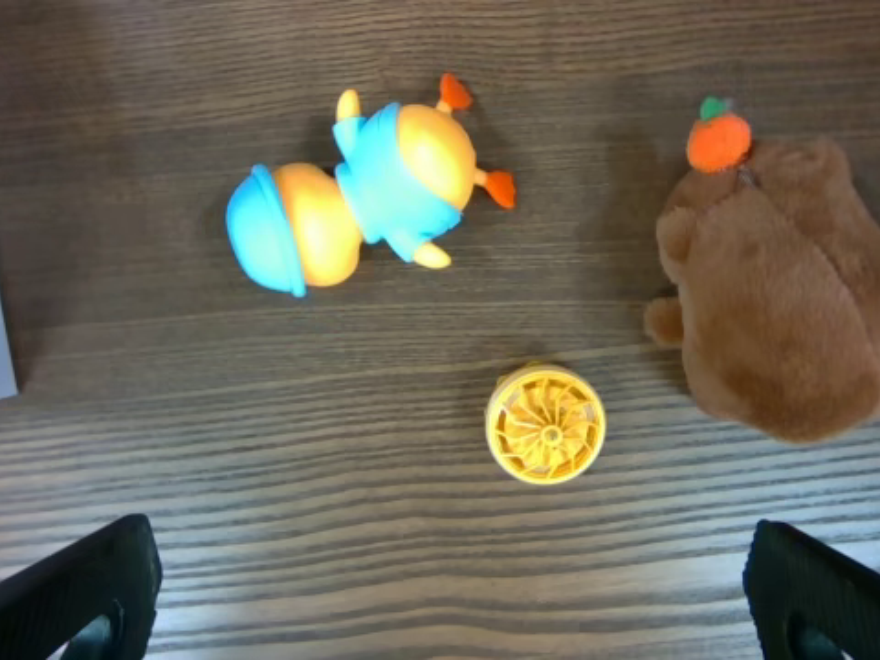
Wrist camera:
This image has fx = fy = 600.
Question: width of the yellow disc seen at (x=545, y=411)? Report lengths in cm.
Answer: ~5.0 cm.

Question: Depth-wise, the brown plush or the yellow disc seen at (x=545, y=411): which comes first?
Answer: The brown plush.

Question: distance camera the blue-and-orange duck toy
Report lengths in cm.
Answer: ~22.6 cm.

